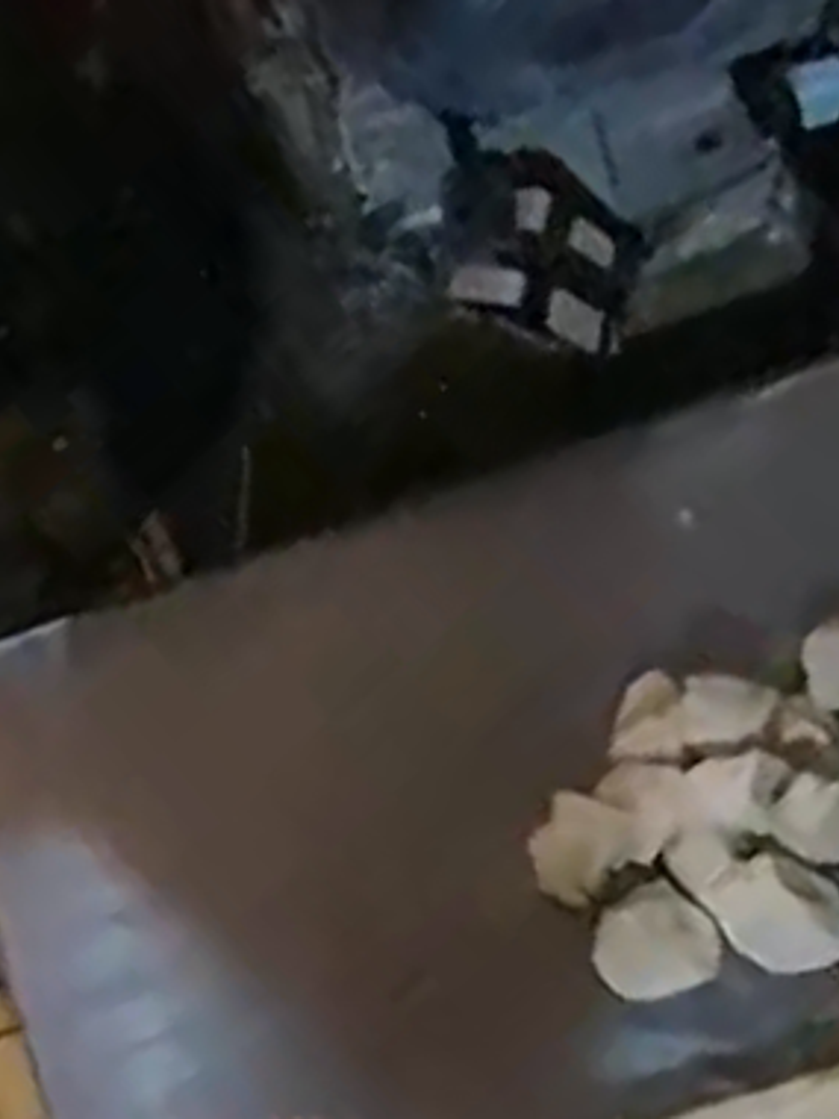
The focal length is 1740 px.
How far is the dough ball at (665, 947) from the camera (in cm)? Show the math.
Endpoints: (593, 942), (722, 942)
Actual span: about 4.8 cm
Span in pixels = 722 - 593 = 129 px
Distance from the camera = focal length * actual span / span in pixels = 1740 * 4.8 / 129 = 64.7 cm
